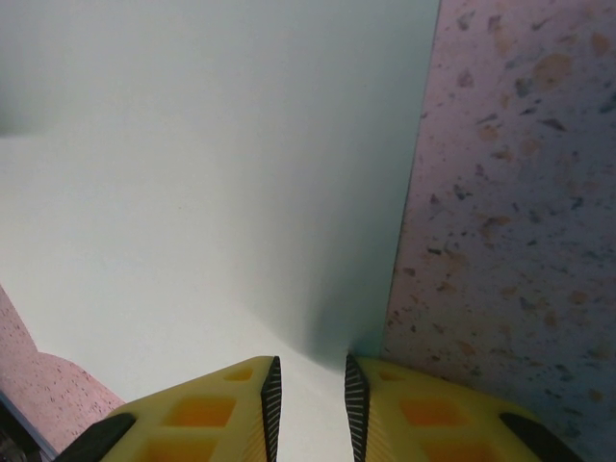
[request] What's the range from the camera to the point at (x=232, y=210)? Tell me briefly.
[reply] 9.7 centimeters, roughly.
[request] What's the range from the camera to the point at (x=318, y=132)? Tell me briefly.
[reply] 7.7 centimeters, roughly.
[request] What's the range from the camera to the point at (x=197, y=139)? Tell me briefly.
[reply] 9.6 centimeters, roughly.
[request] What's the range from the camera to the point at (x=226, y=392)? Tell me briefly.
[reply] 7.1 centimeters, roughly.
